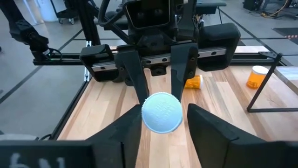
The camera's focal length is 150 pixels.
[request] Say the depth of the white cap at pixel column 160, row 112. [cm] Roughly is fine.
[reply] 10 cm.
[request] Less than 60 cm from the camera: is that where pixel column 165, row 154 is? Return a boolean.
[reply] True
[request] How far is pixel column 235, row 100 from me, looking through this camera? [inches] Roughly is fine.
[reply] 18 in.
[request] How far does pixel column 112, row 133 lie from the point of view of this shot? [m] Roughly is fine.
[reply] 0.06 m.
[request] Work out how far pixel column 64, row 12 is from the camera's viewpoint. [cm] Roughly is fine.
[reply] 338 cm.
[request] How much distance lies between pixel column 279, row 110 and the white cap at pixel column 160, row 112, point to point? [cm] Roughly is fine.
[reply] 49 cm.
